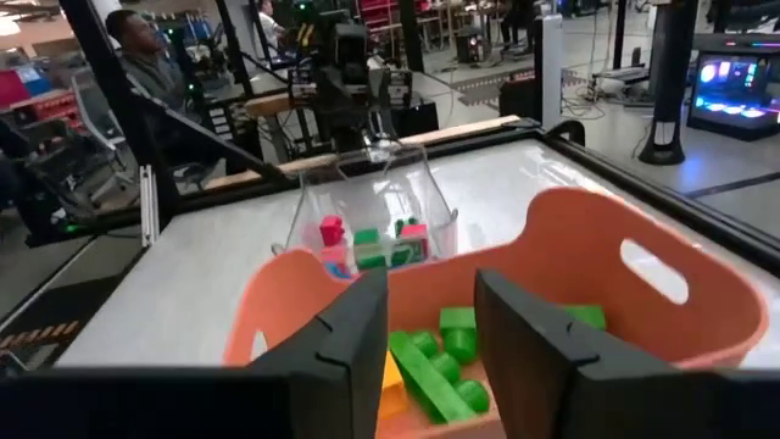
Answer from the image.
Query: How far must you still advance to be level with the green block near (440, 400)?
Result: 11.8cm.
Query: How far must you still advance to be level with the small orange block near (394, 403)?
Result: 13.2cm.
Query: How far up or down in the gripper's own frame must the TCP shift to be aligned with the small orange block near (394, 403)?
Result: 17.6cm down.
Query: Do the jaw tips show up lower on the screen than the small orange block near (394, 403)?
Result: No.
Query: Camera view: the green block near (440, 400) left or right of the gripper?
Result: Right.
